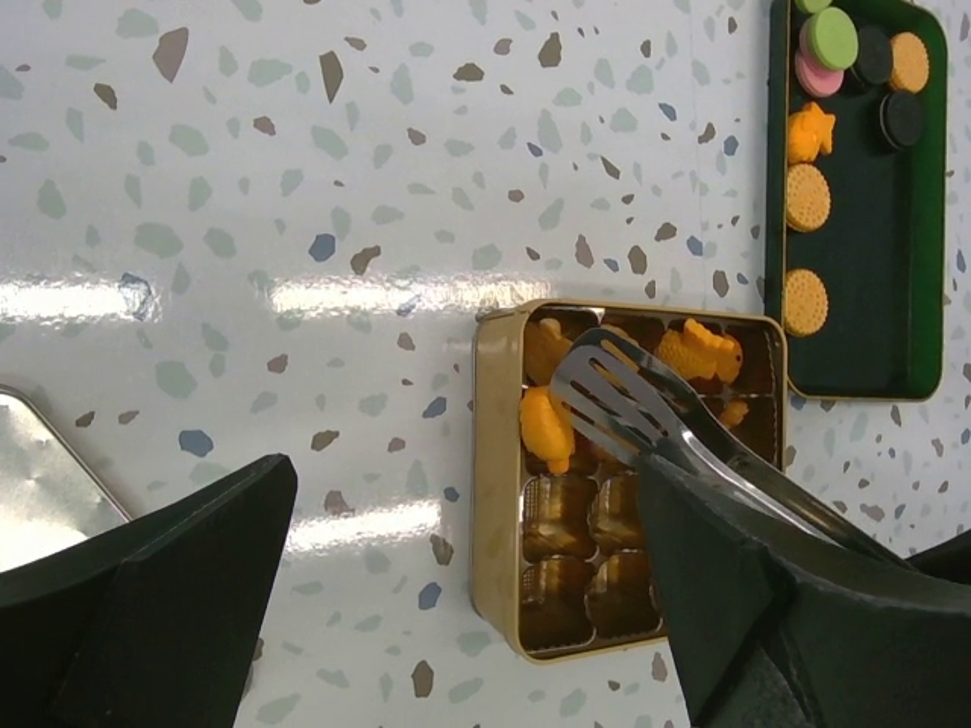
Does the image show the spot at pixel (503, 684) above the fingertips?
nope
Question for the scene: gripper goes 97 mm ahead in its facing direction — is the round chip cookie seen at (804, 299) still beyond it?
yep
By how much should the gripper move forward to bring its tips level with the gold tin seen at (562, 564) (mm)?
56 mm
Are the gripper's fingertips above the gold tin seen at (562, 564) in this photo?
yep
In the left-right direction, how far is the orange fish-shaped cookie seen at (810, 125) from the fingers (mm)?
right 236 mm
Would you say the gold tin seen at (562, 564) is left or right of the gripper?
right
